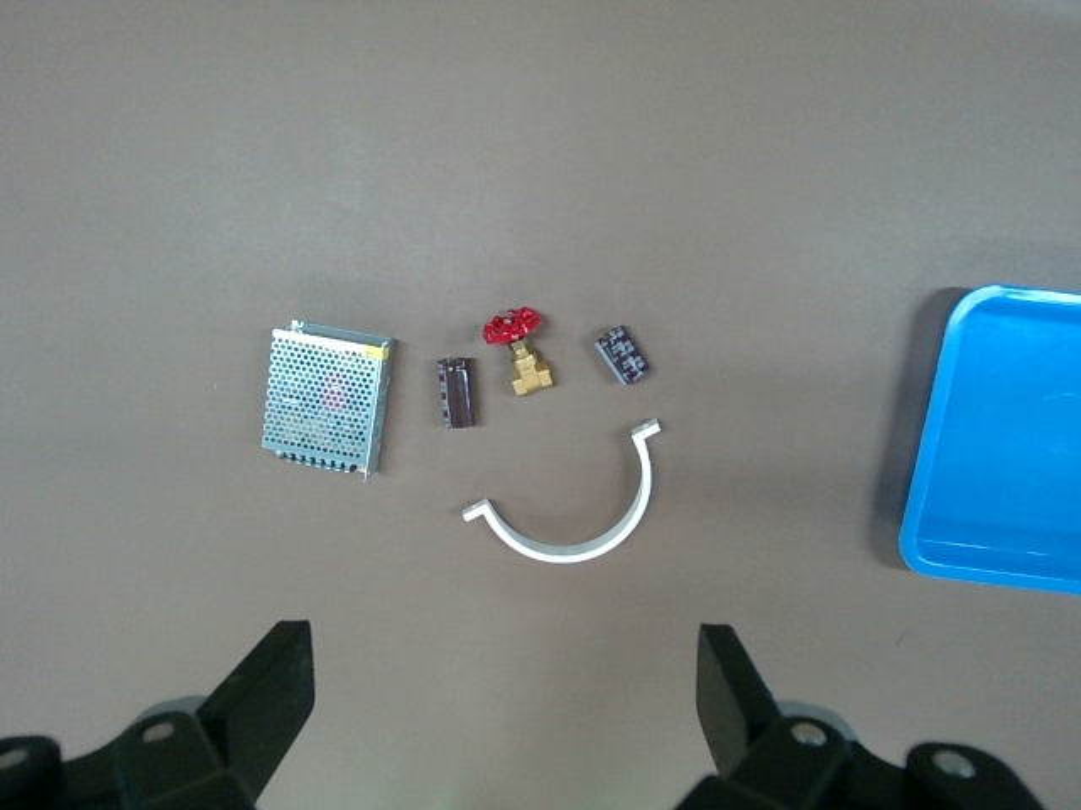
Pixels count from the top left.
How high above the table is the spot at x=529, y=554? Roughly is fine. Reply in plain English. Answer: Its height is 21 mm.
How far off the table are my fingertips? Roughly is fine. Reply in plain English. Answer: The tips are 452 mm up.
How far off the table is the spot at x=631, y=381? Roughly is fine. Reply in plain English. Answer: Its height is 16 mm.
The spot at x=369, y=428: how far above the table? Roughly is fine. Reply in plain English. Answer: It's 32 mm up.
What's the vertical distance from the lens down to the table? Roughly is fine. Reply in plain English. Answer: The camera is at 602 mm.
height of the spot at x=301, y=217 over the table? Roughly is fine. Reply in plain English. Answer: It's 0 mm up.
